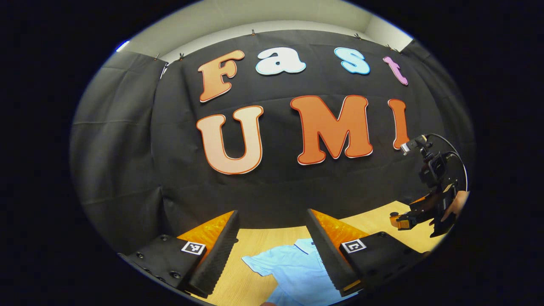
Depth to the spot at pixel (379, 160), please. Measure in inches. 20.2in
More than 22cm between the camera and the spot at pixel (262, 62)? yes
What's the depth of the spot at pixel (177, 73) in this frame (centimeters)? 58.8cm
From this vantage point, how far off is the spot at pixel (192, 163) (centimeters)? 64.1cm
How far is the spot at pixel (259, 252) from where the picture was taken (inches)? 18.1in
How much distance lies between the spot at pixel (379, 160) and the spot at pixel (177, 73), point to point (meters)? 1.357m
